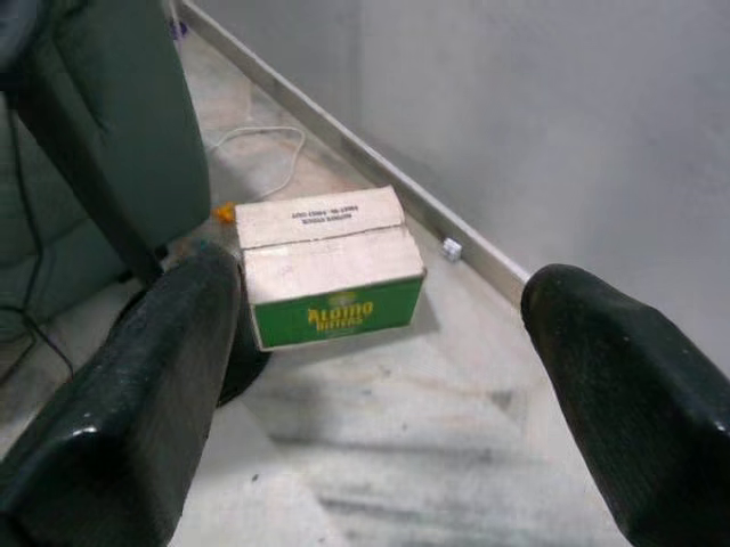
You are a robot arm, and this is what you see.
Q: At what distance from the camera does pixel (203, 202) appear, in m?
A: ~0.888 m
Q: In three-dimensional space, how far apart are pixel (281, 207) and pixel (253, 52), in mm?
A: ~631 mm
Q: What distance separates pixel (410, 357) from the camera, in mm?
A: ~831 mm
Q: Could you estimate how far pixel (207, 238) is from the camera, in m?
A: ~0.968 m
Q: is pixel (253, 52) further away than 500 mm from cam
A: yes
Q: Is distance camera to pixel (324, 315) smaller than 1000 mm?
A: yes
